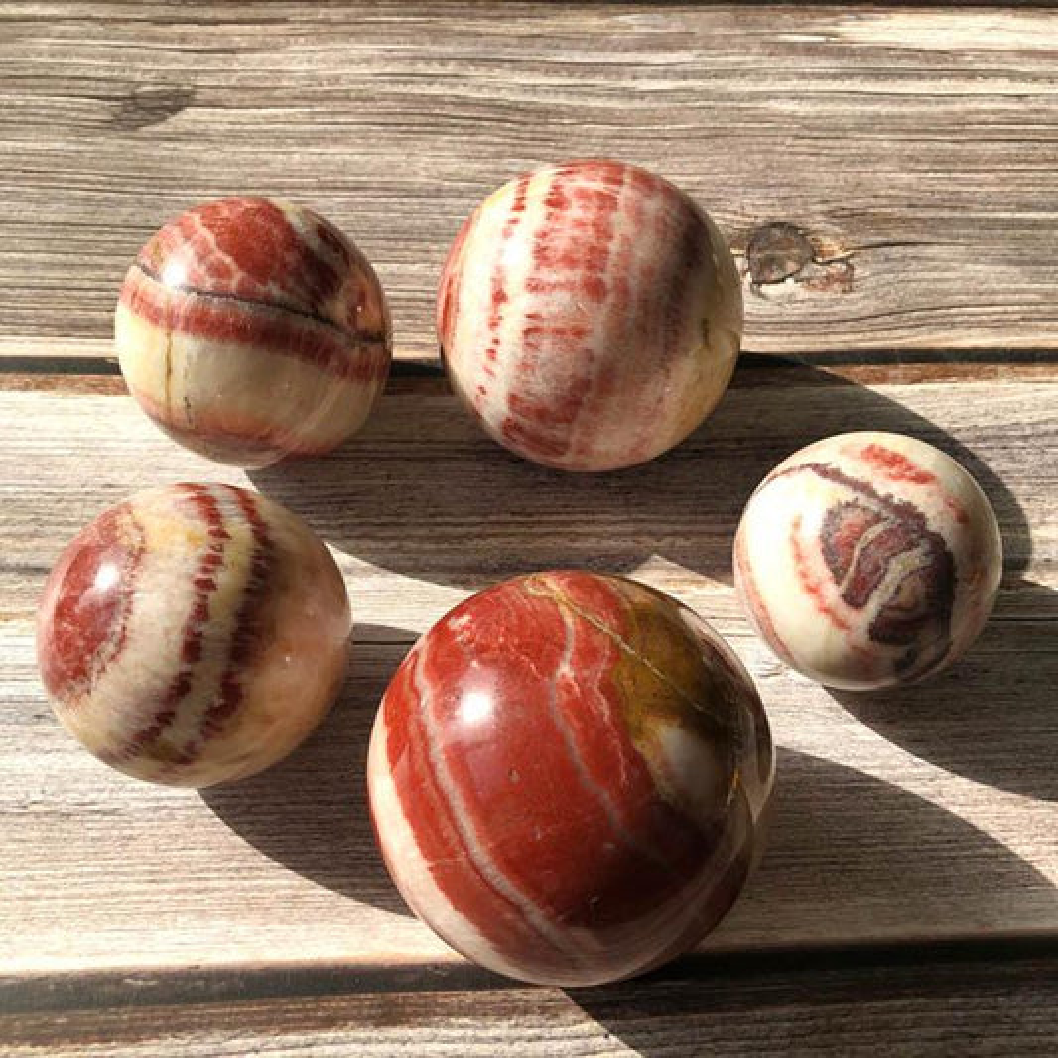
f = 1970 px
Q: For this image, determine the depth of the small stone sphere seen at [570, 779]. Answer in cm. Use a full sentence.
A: The small stone sphere seen at [570, 779] sits 31.7 centimetres from the camera.
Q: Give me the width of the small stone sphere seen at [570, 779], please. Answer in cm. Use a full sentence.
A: The true width of the small stone sphere seen at [570, 779] is 6.8 centimetres.
